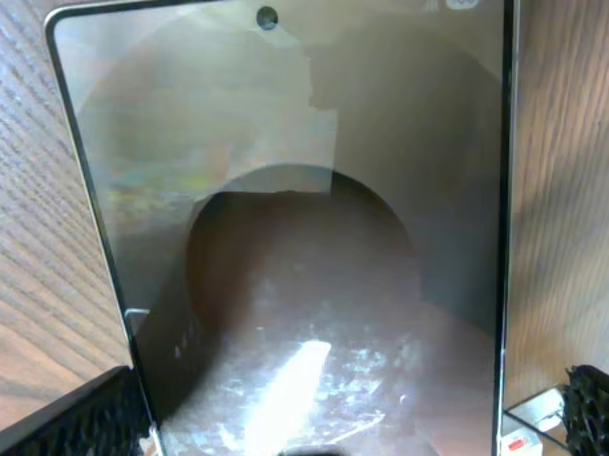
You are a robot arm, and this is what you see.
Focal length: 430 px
Operator: how to center the jaws on the phone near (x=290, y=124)? left or right, up or down, how much
Robot: left by 9 mm; up by 58 mm
Operator: Estimate depth: the phone.
Robot: 70 mm
